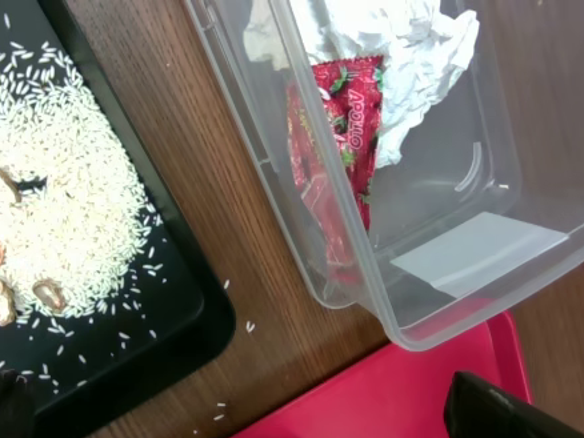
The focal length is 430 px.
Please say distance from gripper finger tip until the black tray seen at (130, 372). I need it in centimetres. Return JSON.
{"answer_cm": 20.0}

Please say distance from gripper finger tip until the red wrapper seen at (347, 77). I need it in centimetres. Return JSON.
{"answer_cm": 21.2}

